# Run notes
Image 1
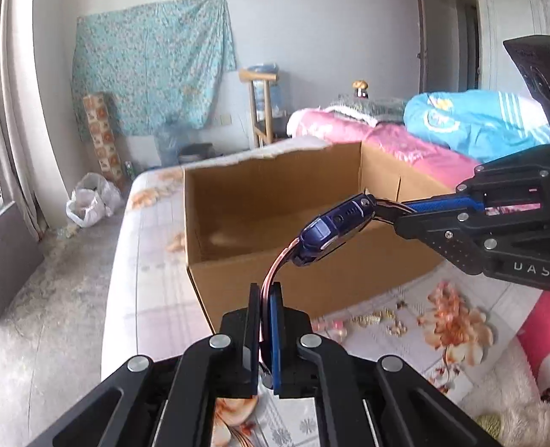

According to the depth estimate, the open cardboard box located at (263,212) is 42.2 cm from the camera.
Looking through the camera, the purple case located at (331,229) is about 11.7 cm away.
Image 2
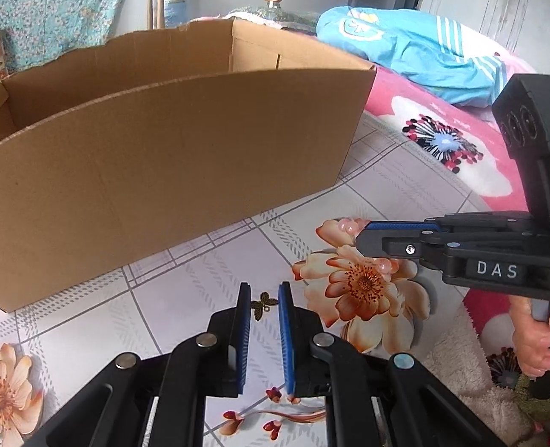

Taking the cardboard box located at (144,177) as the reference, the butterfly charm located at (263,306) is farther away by 3.8 cm.
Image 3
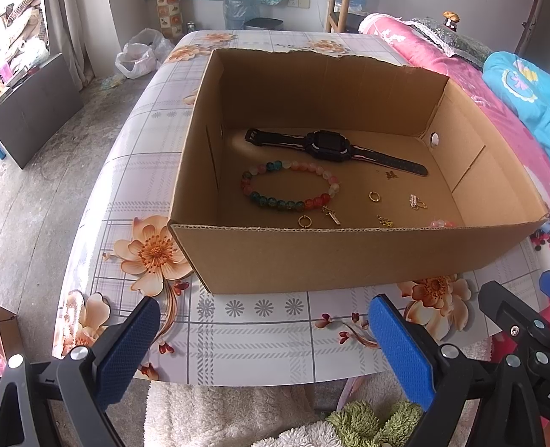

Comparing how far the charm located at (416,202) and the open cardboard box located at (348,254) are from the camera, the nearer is the open cardboard box.
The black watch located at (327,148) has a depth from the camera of 29.6 cm.
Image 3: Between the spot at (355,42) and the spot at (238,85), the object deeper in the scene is the spot at (355,42).
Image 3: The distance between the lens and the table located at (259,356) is 19.0 cm.
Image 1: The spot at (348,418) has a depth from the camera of 4.5 cm.
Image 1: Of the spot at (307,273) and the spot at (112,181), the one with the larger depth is the spot at (112,181).
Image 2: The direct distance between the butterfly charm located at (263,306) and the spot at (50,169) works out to 13.5 cm.
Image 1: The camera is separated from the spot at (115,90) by 157.7 cm.
